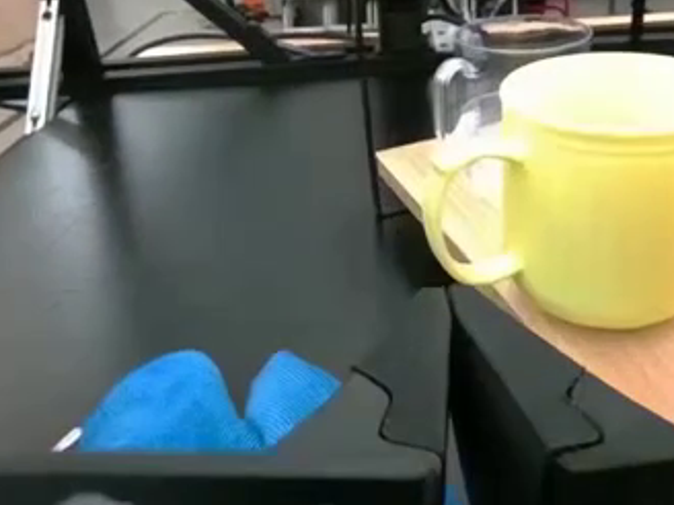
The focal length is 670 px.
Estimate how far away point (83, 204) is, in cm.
49.3
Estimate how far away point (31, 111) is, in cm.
65.6
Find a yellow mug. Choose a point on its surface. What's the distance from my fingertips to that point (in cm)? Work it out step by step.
Where the fingertips would meet: pixel (443, 312), depth: about 10.9 cm
Yellow mug: pixel (615, 144), depth: about 20.2 cm
Ahead = object depth - fingertip depth = 20.2 - 10.9 = 9.3 cm
Right of the fingertips: about 6.1 cm
Down from the fingertips: about -3.5 cm
Total distance = sqrt(ahead^2 + right^2 + down^2) = sqrt(9.3^2 + 6.1^2 + (-3.5)^2) = 11.7 cm
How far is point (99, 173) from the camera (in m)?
0.54
